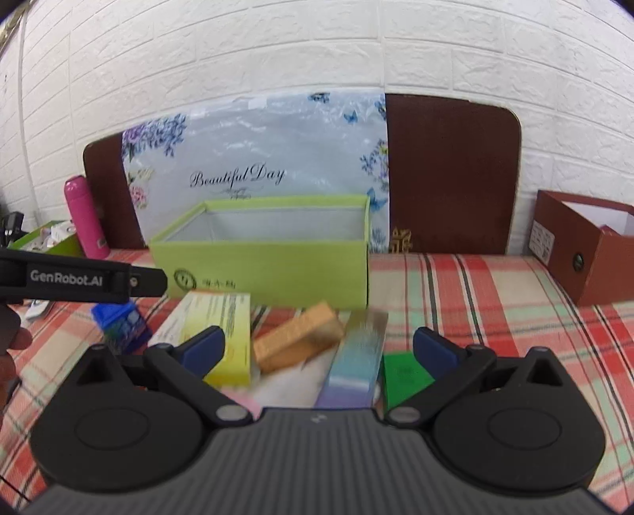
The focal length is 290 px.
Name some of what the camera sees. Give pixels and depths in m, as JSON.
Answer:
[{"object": "blue-purple box", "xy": [356, 356], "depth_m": 0.239}, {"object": "green box", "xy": [402, 374], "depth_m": 0.232}, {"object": "yellow carton", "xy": [236, 342], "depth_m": 0.248}, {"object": "gold box", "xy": [297, 340], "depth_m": 0.242}]

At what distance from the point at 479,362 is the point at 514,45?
0.492 metres

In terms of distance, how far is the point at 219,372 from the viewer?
0.703 feet

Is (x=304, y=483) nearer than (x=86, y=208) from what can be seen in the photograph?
Yes

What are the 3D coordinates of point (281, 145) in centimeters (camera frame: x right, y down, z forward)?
(-5.3, -16.6, 41.6)

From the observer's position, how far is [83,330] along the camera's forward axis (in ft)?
1.040

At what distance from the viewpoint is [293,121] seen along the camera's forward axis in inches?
15.66

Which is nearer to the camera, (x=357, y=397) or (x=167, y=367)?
(x=167, y=367)

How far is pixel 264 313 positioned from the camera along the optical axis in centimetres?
34.5

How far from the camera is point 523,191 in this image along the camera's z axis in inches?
15.61

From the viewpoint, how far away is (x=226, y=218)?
1.576 feet

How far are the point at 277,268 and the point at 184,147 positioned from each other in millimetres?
293

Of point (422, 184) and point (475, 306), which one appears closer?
point (475, 306)

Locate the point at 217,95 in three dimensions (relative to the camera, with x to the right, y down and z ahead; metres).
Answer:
(-0.165, -0.266, 0.415)

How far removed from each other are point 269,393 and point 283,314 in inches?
4.99

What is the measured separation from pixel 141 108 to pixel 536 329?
28.31 inches

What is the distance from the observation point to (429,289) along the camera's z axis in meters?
0.358

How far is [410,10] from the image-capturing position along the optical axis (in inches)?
12.00
